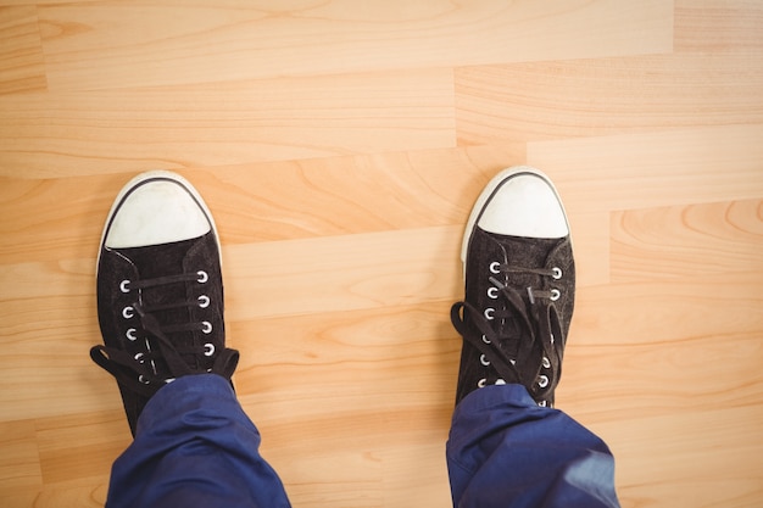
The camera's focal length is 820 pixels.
For the black canvas shoe at (x=159, y=289), the width is 10.5 cm.
For the white rubber toe cap at (x=156, y=212), the width is 8.2 cm.
